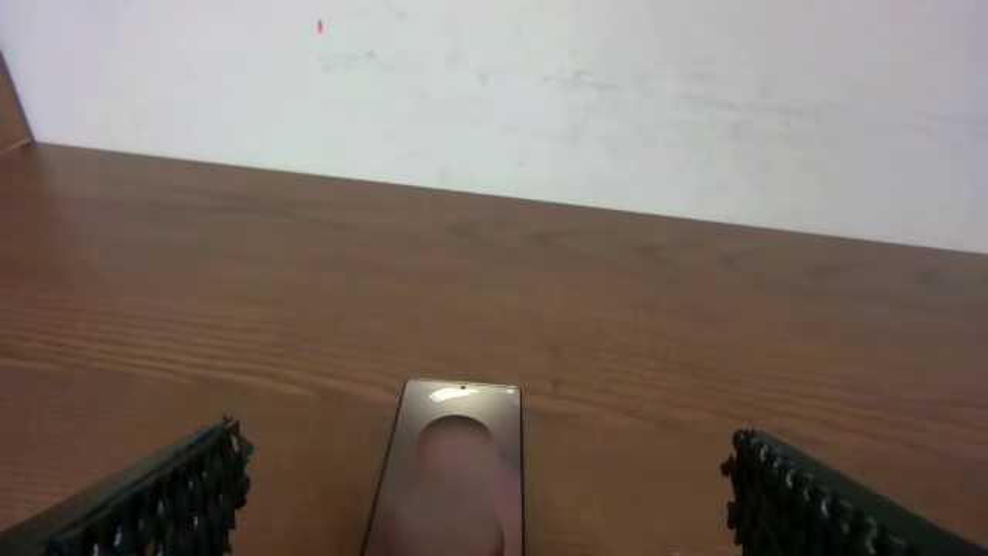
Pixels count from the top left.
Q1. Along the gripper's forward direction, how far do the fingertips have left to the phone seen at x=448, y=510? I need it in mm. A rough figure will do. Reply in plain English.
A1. Looks like 109 millimetres.

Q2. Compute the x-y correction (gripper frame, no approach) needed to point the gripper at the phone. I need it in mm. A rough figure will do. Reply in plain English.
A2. Shift it 25 millimetres left and 150 millimetres down.

